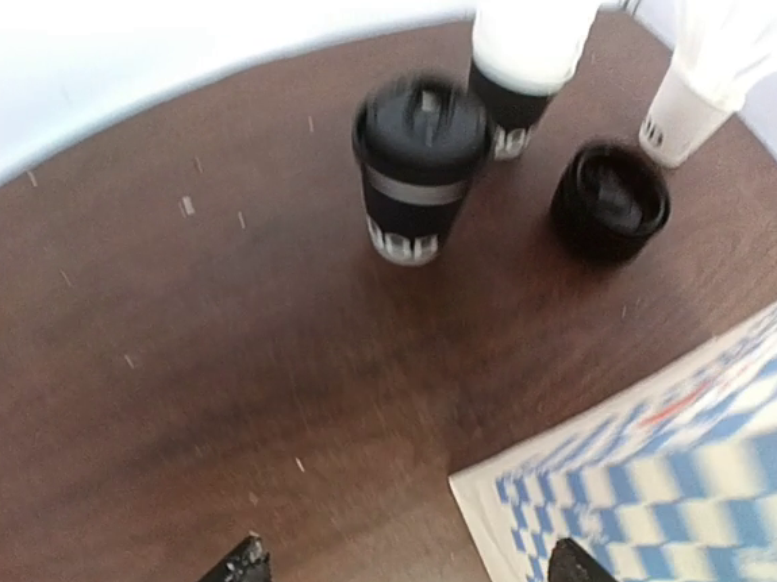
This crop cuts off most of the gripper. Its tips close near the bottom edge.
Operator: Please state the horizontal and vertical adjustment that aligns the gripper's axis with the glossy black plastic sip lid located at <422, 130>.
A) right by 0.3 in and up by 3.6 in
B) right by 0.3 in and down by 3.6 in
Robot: A
